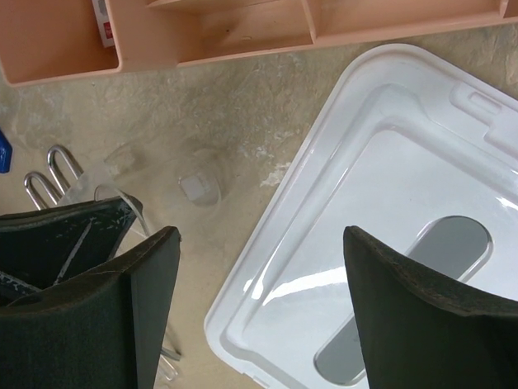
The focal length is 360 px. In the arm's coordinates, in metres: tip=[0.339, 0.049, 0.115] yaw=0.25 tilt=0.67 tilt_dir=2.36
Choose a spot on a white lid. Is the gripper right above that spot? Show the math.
White lid: pixel (436, 199)
Going straight down, the gripper lands at: (314, 177)
Gap right in the picture ≈ 0.071 m
Gap up in the picture ≈ -0.005 m
Picture right, in the arm's axes = (cos(yaw), sin(yaw)) = (cos(0.25), sin(0.25)) = (0.969, 0.247)
Picture up, in the arm's axes = (-sin(yaw), cos(yaw)) = (-0.247, 0.969)
Move = gap right × picture right + gap up × picture up = 0.071 × (0.969, 0.247) + (-0.005) × (-0.247, 0.969) = (0.070, 0.013) m
New position = tip + move = (0.339, 0.049) + (0.070, 0.013) = (0.409, 0.062) m
Distance to move = √(0.070² + 0.013²) = 0.071 m
Lined up (within 0.02 m)? 0.071 ≥ 0.02, so no
